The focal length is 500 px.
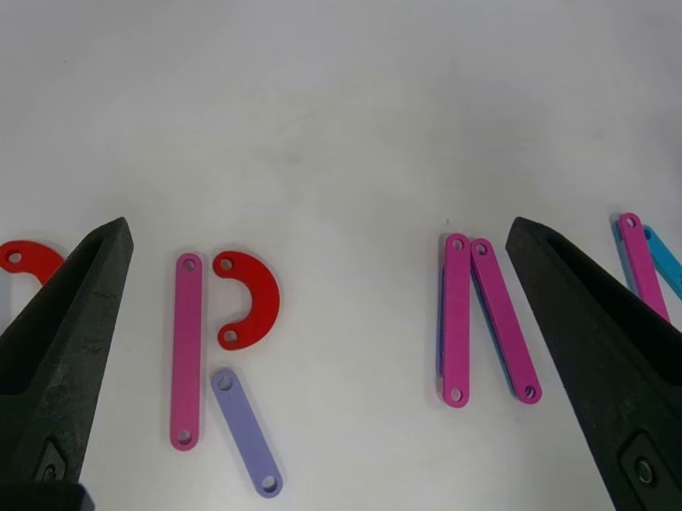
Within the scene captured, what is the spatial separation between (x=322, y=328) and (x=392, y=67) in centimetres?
23.5

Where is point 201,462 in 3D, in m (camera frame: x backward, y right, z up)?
(-0.314, -0.090, -0.134)

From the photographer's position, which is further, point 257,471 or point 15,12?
point 15,12

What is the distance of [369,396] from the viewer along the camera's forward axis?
35.9 centimetres

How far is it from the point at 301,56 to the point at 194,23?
0.297ft

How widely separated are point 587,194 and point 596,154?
4.4cm

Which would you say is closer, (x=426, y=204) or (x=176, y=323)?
(x=176, y=323)

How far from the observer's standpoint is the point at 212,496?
311 mm

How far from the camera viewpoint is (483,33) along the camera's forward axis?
479 millimetres

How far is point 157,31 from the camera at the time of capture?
37.8cm

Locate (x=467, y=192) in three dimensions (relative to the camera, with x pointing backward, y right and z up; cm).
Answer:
(-42.8, 10.3, 5.2)

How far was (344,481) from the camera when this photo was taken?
0.340 m

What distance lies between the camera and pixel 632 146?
496mm

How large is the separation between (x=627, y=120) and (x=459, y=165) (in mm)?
194

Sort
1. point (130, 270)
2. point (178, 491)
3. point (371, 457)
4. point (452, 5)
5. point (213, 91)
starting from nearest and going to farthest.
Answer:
point (178, 491) < point (130, 270) < point (371, 457) < point (213, 91) < point (452, 5)

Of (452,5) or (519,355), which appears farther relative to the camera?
(452,5)

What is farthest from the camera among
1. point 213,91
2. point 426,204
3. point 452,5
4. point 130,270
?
point 452,5

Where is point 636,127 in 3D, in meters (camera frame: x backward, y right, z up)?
(-0.505, 0.278, 0.122)

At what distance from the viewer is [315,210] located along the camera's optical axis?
38.1 centimetres

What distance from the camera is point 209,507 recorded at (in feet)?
1.015

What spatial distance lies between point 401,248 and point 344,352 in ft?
0.308

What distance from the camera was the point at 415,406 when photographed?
368 millimetres

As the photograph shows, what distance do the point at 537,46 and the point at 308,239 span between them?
1.003 feet
